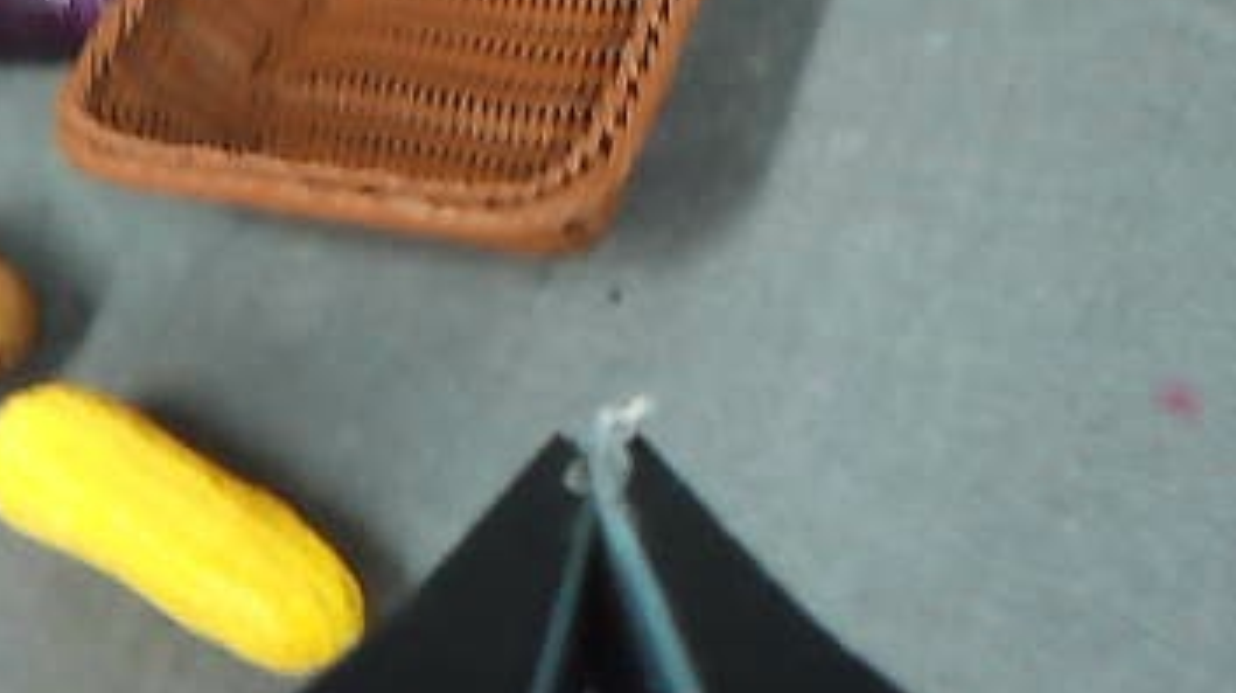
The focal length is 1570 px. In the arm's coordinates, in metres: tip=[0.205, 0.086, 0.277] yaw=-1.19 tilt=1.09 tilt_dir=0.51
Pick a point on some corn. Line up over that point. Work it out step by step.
Corn: at (162, 530)
Where the gripper would land: below the picture
Offset right in the picture ≈ -0.172 m
Offset up in the picture ≈ 0.126 m
Picture right, in the arm's axes = (cos(yaw), sin(yaw)) = (cos(-1.19), sin(-1.19)) = (0.372, -0.928)
Picture up, in the arm's axes = (-sin(yaw), cos(yaw)) = (0.928, 0.372)
Move = offset right × picture right + offset up × picture up = -0.172 × (0.372, -0.928) + 0.126 × (0.928, 0.372) = (0.053, 0.206) m
Goal = tip + move = (0.205, 0.086) + (0.053, 0.206) = (0.258, 0.292) m
Length of the move = √(0.053² + 0.206²) = 0.213 m
Lined up already (within 0.02 m)? 0.213 ≥ 0.02, so no
